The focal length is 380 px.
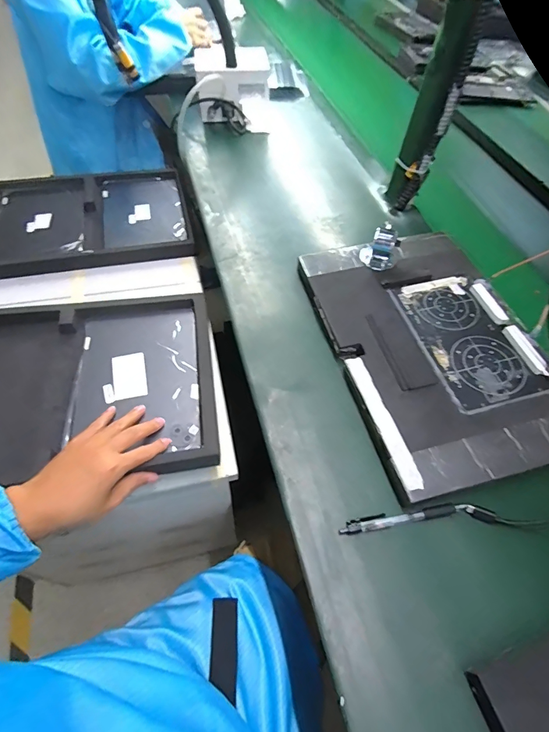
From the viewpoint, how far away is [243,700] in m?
0.430

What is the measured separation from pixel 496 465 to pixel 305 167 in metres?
0.656

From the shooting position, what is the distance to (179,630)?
0.461 metres

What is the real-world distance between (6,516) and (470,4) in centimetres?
79.4

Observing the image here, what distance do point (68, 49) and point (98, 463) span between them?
2.781 feet

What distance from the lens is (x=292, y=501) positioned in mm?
414

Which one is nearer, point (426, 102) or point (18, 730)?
point (18, 730)

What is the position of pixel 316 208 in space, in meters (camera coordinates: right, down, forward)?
(0.080, -0.296, 0.708)

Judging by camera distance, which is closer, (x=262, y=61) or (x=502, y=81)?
(x=262, y=61)

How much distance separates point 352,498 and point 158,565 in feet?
2.398

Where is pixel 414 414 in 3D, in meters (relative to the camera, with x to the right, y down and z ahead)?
(0.164, 0.057, 0.444)

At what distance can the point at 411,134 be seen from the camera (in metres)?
0.611

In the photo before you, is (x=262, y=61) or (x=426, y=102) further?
(x=262, y=61)

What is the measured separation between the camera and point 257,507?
3.402 feet

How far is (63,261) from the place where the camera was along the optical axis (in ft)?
2.417

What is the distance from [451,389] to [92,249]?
68.5cm

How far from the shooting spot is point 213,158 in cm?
80.3

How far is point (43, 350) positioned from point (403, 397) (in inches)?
20.52

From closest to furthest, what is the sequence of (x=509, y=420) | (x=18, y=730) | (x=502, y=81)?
1. (x=18, y=730)
2. (x=509, y=420)
3. (x=502, y=81)

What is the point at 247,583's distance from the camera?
0.509m

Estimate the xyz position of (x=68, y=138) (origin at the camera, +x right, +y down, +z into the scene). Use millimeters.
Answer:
(-558, -617, 1038)

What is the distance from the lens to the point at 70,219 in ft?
2.658

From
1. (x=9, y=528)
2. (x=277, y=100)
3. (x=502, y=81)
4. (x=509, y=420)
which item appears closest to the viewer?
(x=9, y=528)
